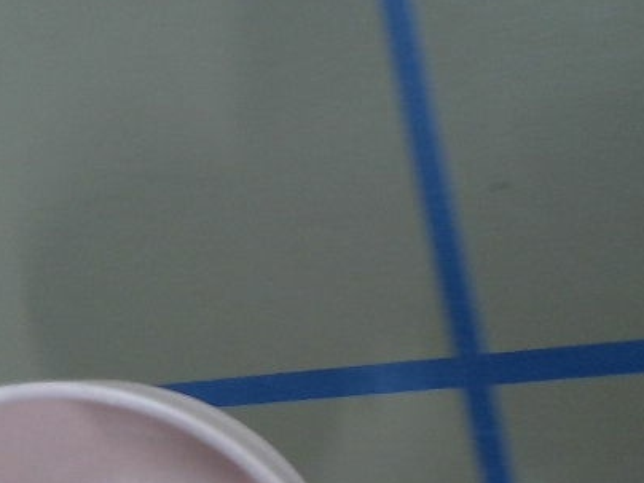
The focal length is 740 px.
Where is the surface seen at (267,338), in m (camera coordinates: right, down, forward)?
(-0.019, 0.034, 0.258)

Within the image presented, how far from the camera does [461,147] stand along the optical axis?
23.9 centimetres

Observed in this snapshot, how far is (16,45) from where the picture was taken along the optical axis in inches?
11.19

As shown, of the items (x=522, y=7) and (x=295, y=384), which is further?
(x=295, y=384)

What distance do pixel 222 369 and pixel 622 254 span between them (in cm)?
13.8

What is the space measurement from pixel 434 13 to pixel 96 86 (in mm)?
127

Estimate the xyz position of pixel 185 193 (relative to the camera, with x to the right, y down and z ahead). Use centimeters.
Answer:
(-4.9, -1.7, 26.5)

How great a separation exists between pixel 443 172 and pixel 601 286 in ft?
0.20

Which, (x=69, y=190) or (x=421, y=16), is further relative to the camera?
(x=69, y=190)

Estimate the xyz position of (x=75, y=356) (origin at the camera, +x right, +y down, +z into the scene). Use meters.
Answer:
(-0.094, 0.044, 0.278)

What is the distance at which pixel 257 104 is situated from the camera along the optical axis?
258 mm

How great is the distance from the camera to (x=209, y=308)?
263 millimetres

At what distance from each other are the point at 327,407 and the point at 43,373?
0.12 metres

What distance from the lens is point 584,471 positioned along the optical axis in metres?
0.23

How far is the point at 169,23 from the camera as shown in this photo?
0.27 meters

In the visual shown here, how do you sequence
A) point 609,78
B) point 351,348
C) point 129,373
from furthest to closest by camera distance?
point 129,373 > point 351,348 > point 609,78

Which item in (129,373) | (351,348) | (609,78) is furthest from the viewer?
(129,373)

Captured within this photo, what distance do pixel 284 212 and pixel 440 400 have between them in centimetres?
8.2

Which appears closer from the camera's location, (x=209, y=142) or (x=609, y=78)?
(x=609, y=78)

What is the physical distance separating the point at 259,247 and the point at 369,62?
7.3 centimetres

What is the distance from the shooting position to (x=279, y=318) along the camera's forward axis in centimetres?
25.6

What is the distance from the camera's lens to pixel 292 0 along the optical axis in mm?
254

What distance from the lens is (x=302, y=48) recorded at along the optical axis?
25.3 cm
